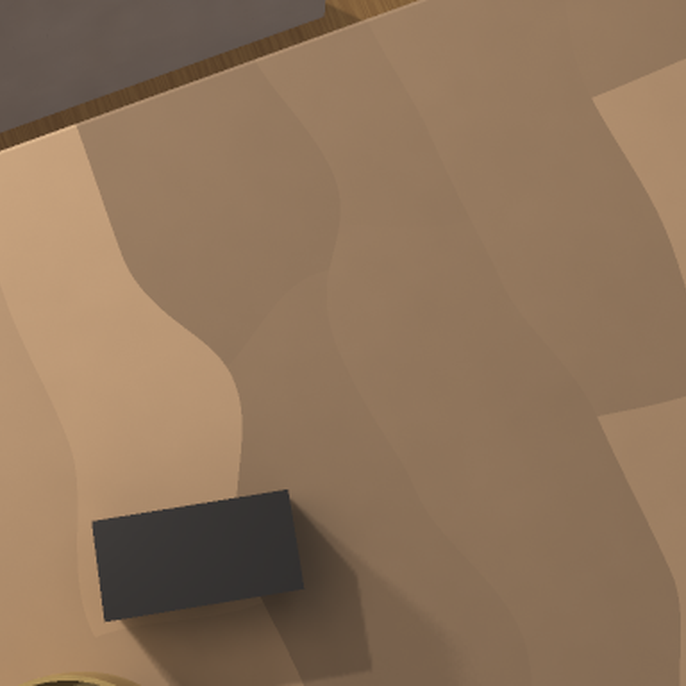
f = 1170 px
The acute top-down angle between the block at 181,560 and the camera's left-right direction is 10°.
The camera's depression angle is 79°.
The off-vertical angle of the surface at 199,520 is 90°.
